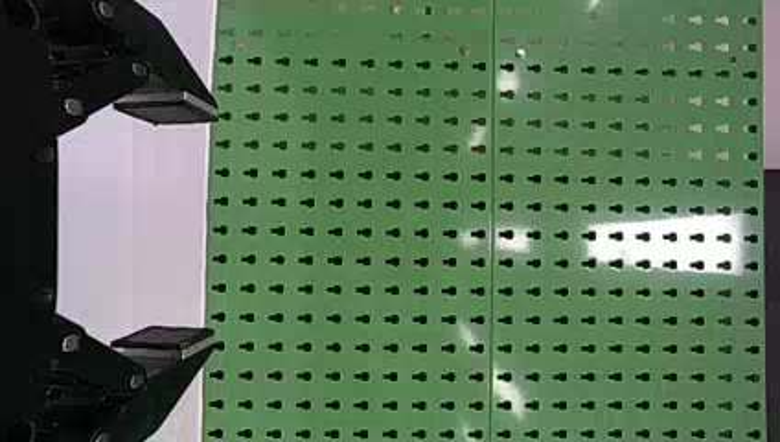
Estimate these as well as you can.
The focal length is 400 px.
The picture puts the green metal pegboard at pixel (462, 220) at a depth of 0.698 meters.
